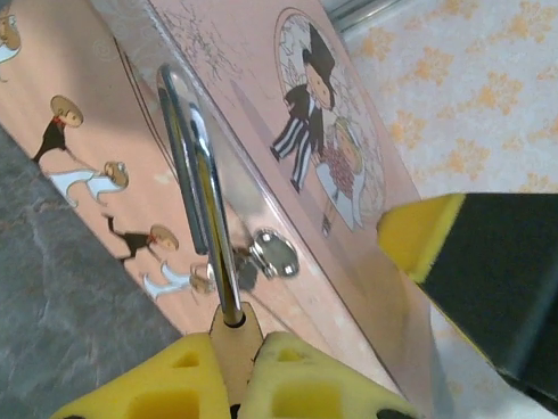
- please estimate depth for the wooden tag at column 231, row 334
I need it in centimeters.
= 9.0
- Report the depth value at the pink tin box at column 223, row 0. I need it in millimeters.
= 163
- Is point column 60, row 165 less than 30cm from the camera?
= yes
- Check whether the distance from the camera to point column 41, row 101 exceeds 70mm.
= yes
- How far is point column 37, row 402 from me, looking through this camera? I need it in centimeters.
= 14.7
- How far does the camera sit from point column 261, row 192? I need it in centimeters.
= 14.6
